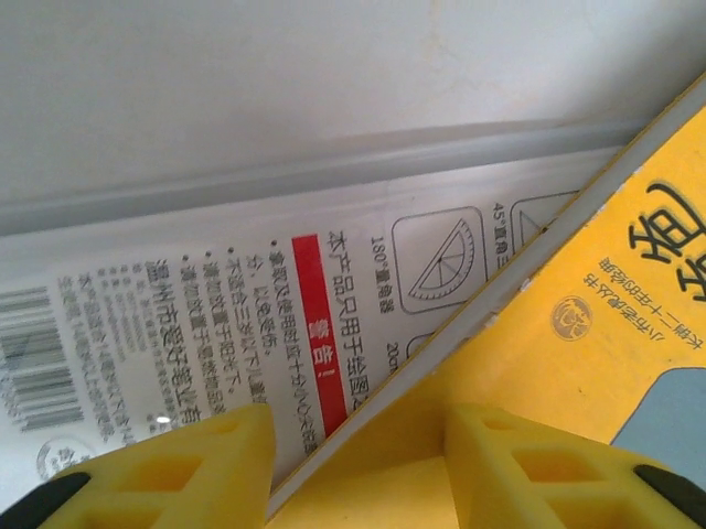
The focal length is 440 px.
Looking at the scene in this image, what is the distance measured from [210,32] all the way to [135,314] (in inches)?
2.51

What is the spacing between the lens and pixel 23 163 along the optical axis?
0.091 metres

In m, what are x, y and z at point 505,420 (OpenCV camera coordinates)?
(0.028, 0.029, 0.080)

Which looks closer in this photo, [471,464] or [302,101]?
[471,464]

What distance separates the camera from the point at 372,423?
0.099 metres

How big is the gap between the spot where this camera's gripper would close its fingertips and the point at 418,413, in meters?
0.014

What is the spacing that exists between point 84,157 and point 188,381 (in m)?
0.055

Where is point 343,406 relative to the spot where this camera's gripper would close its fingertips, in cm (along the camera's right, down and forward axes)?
(-0.4, 0.1, 1.4)

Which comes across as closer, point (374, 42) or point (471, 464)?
point (471, 464)

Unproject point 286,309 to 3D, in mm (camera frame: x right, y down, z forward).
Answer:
(-16, 10, 101)

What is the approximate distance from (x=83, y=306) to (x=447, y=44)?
0.103 metres

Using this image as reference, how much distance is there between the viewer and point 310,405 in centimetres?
10.6

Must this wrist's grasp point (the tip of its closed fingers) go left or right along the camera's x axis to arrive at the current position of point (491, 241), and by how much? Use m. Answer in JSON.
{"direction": "right", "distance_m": 0.033}

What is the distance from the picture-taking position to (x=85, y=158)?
93 millimetres

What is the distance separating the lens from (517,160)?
10.7 centimetres

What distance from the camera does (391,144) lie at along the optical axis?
0.105 metres

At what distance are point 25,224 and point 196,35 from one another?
0.055 m

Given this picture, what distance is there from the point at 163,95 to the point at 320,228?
0.147ft

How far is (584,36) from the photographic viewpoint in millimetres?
111

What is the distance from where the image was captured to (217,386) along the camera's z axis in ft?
0.333

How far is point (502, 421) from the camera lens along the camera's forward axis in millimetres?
80

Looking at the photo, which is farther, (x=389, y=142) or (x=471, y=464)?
(x=389, y=142)

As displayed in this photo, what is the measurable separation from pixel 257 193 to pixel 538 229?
0.228 feet

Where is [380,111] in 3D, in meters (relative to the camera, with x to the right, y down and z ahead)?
(0.006, -0.037, 0.104)
